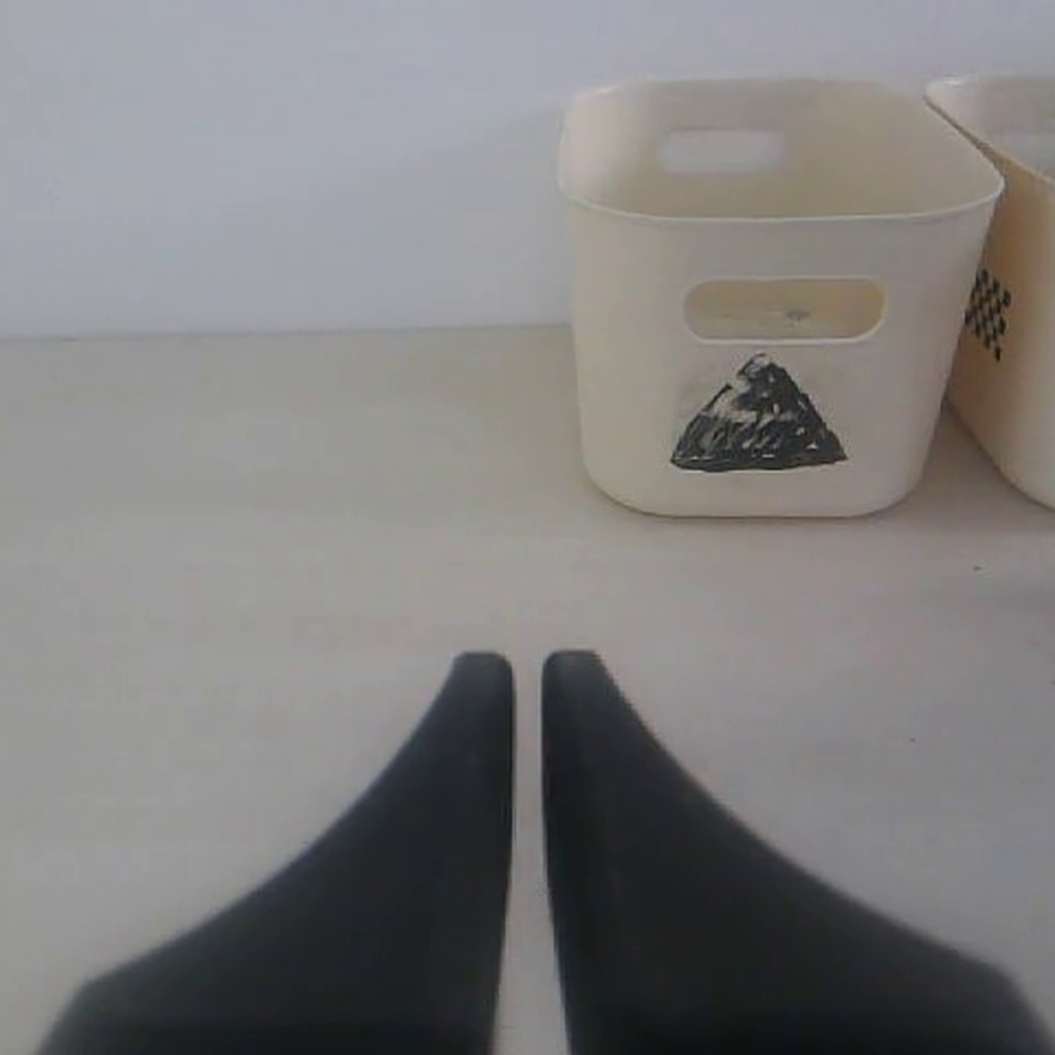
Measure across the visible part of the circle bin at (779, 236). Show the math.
Actual size ≈ 15.8 cm
Edge pixels: (572, 297), (965, 297)
Size in the image = 965 - 572 = 393 px
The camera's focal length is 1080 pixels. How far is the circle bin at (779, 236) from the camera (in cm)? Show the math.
Distance from the camera = focal length · actual size / size in the image = 1080 · 15.8 / 393 = 43.4 cm
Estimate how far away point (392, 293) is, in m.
0.686
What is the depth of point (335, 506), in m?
0.512
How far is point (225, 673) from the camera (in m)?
0.411
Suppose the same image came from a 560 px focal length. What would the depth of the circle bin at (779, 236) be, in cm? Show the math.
Distance from the camera = focal length · actual size / size in the image = 560 · 15.8 / 393 = 22.5 cm
